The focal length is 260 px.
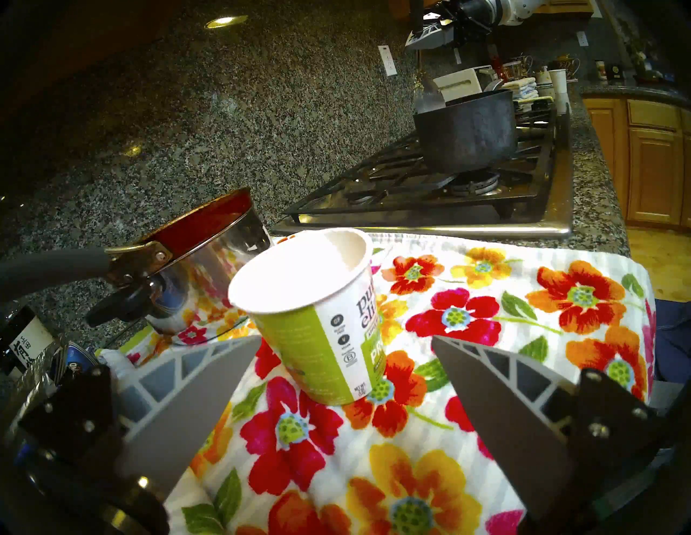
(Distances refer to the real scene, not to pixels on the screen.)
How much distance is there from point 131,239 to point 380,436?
0.510 m

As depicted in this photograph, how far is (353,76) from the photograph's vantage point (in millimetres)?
763

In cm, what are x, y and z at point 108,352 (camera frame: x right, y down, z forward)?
(-31.9, 11.2, 30.0)

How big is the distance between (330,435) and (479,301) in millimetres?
146

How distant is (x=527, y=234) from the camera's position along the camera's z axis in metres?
0.244

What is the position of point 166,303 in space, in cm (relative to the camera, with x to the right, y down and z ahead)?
(-18.2, 3.5, 25.0)

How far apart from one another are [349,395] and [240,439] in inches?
3.38

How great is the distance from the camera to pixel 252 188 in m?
0.580

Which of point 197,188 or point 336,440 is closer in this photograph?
point 336,440

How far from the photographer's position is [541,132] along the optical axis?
1.406 feet

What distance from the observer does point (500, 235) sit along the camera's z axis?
0.260 m

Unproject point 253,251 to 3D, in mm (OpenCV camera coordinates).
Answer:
(-106, -20, 302)

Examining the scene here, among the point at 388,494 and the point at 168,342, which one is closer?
the point at 388,494

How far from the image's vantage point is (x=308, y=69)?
0.643 metres

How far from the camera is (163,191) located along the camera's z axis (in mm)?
451

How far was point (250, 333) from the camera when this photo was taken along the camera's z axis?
275 mm

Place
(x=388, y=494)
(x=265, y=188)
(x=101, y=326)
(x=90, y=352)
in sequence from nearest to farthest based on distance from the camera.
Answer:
(x=388, y=494) < (x=90, y=352) < (x=101, y=326) < (x=265, y=188)

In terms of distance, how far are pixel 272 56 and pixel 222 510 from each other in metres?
0.797

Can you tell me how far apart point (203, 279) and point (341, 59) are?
0.802 meters

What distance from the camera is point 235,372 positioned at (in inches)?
3.76

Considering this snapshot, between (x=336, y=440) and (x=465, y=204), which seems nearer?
(x=336, y=440)

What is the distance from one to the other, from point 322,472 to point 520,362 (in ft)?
0.402

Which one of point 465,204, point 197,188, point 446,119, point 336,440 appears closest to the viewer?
point 336,440
